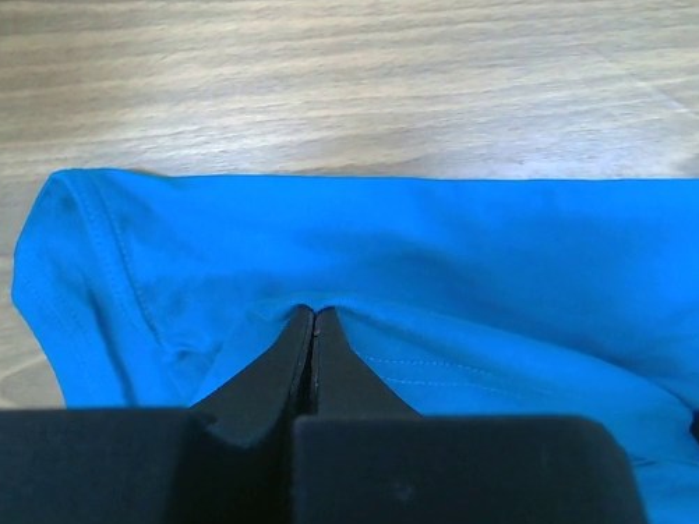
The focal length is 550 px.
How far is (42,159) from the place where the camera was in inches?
8.61

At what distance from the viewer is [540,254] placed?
0.229 meters

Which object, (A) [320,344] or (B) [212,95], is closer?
(A) [320,344]

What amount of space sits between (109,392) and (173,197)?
0.087 metres

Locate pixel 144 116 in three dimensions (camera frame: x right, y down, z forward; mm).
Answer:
(-83, -59, 218)

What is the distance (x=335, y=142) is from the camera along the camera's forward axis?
223mm

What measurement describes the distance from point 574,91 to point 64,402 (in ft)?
0.822

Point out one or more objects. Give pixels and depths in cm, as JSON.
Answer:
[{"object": "teal cloth", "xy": [515, 255], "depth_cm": 22.9}]

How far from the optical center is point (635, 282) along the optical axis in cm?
23.2

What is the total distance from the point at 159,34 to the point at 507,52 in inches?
5.55

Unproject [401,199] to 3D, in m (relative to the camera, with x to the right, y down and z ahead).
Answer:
(0.021, -0.025, 0.224)

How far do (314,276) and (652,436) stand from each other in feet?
0.493

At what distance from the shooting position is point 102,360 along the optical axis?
0.738ft

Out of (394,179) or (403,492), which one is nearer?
(403,492)

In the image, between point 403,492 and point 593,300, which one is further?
point 593,300

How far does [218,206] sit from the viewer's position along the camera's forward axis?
0.219m

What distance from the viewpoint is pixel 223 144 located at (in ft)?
0.725

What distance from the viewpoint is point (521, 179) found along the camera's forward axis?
0.228m
